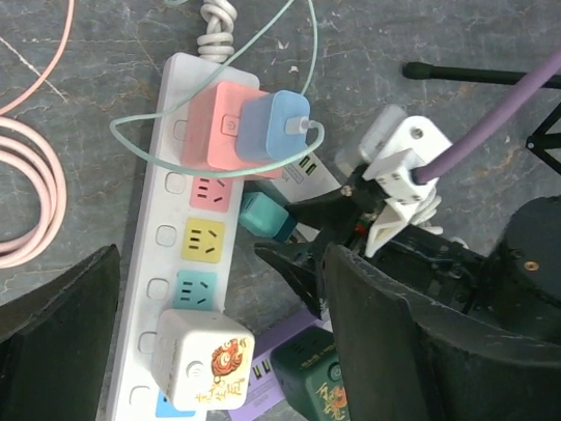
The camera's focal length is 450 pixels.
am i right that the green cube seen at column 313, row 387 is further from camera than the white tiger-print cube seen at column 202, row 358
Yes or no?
yes
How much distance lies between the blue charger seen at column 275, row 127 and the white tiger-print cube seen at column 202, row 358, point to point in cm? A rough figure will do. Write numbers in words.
sixteen centimetres
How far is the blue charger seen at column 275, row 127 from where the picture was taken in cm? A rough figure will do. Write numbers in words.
twenty-seven centimetres
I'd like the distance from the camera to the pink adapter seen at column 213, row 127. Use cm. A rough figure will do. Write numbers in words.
thirty centimetres
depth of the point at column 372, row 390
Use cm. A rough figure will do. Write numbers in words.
eleven centimetres
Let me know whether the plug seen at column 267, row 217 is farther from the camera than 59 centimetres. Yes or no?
no
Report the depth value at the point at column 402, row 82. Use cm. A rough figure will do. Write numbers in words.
fifty centimetres
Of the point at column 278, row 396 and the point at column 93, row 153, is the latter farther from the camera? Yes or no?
no
